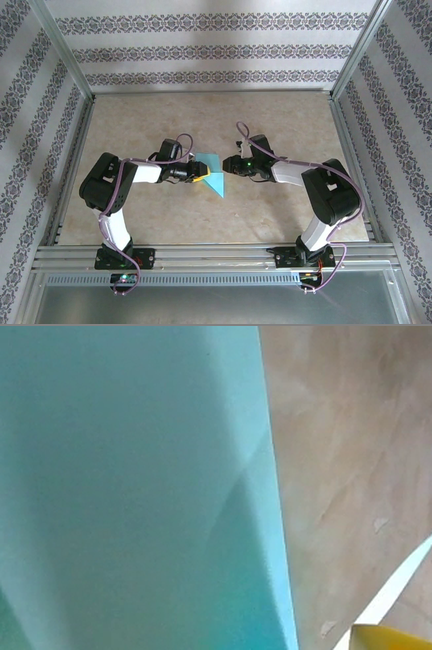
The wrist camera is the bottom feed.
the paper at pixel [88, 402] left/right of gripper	left
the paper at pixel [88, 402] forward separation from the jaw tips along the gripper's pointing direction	0.6 inches
